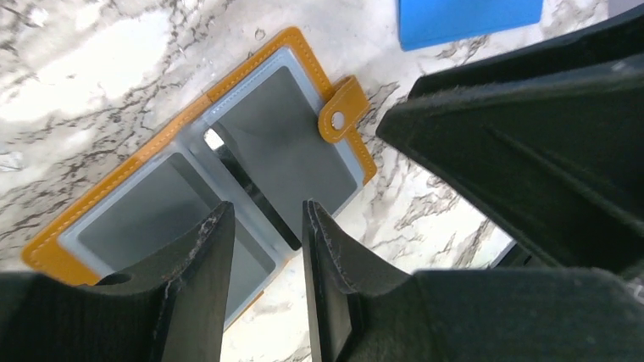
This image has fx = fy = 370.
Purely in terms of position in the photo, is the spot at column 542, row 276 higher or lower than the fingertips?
lower
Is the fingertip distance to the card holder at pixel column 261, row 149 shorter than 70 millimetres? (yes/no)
yes
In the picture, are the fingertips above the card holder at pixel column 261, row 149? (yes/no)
no
